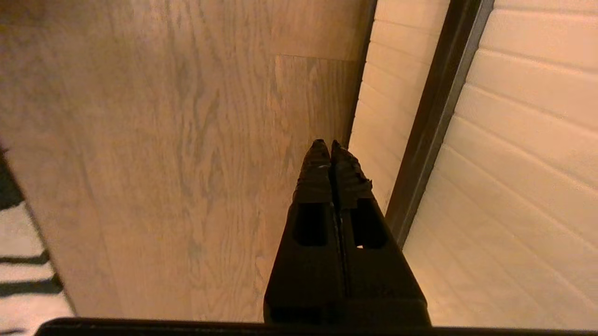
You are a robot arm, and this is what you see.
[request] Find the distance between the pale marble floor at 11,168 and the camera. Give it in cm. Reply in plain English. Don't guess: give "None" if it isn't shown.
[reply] None
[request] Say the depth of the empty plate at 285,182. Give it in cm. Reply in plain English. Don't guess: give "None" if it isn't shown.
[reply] None
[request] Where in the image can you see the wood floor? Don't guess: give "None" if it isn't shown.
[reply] 163,140
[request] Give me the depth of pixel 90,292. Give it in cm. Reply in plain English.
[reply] Around 56.2 centimetres.
